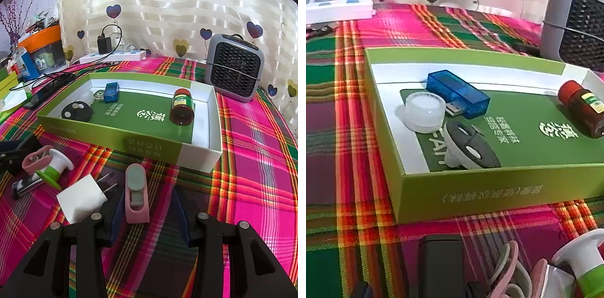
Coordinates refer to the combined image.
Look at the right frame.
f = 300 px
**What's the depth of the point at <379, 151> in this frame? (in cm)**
Approx. 18.1 centimetres

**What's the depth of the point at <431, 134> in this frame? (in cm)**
Approx. 20.2 centimetres

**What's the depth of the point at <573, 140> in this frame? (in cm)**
Approx. 24.3 centimetres

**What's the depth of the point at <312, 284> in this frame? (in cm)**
Approx. 10.9 centimetres

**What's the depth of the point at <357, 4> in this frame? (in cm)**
Approx. 38.0 centimetres

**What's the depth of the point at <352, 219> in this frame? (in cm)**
Approx. 13.9 centimetres

